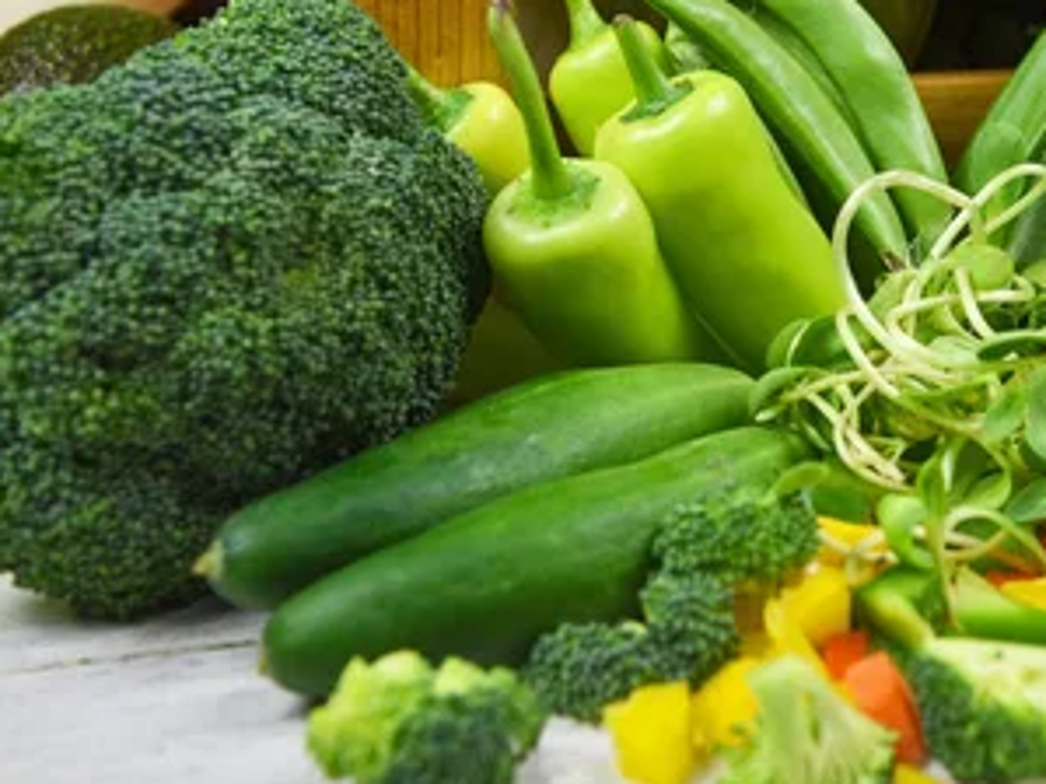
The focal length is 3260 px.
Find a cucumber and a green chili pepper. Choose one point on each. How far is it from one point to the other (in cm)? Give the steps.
Cucumber: pixel (470, 470), depth ≈ 63.7 cm
Green chili pepper: pixel (582, 246), depth ≈ 67.9 cm
Offset across the image ≈ 4.7 cm
Depth offset = 67.9 − 63.7 = 4.2 cm
Total distance = √(offset across the image² + depth offset²) = √(4.7² + 4.2²) = 6.3 cm
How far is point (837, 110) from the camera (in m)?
0.746
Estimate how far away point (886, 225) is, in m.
0.721
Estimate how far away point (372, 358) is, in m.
0.652
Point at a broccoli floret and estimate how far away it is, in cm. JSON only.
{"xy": [176, 292], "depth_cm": 62.9}
